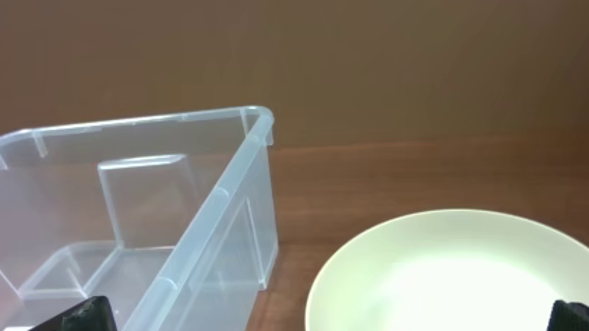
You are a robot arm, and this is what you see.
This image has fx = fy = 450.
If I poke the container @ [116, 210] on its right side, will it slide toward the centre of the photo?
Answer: no
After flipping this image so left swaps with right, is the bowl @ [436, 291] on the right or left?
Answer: left
